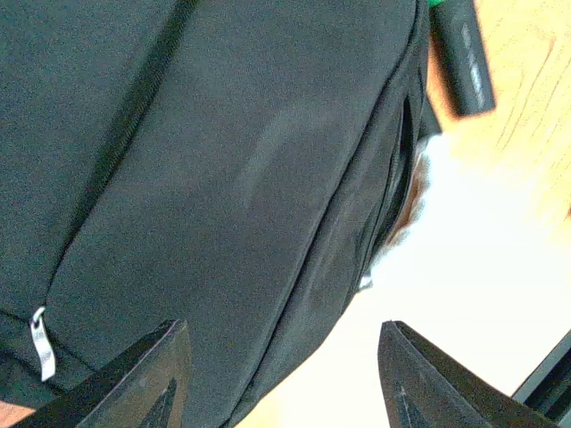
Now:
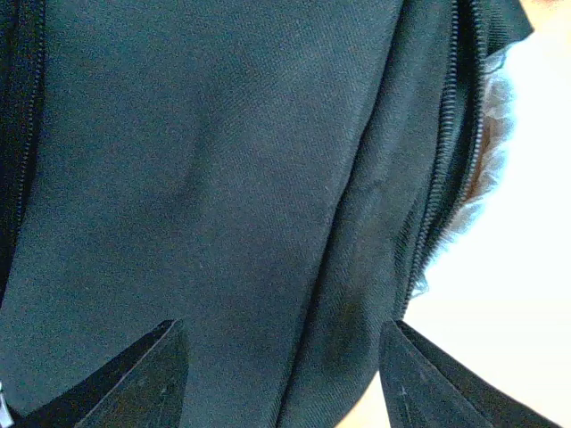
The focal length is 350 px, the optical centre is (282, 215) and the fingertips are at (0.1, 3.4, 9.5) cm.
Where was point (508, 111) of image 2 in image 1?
[428, 175]
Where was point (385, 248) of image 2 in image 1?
[351, 240]
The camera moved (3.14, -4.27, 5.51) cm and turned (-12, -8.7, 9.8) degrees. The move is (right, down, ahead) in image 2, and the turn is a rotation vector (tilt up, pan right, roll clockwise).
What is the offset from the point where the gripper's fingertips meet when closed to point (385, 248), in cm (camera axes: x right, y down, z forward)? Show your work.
In image 1: (351, 240)
Lens distortion: small
With the camera's turn undone = (351, 240) rotated by (12, 8.7, -9.8) degrees = (406, 148)
Parallax in y = 148 − 248 = -100 px
Pixels from centre = 148 − 215 = -67 px
Depth = (focal length × move down − pixels from centre × move ahead) / parallax = (350 × (-4.27) − (-67) × 5.51) / (-100) = (-1494.5 − (-369.17)) / (-100) = -1125.33 / (-100) = 11.3 cm
Right of the camera = (x − centre x) × depth / focal length = (385 − 282) × 11.3 / 350 = 3.3 cm
Down from the camera = (y − centre y) × depth / focal length = (248 − 215) × 11.3 / 350 = 1.1 cm
Offset = (right, down, depth) − fingertips = (3.3, 1.1, 11.3) − (0.1, 3.4, 9.5) = (3.2, -2.3, 1.8) cm
Between the fingers? no
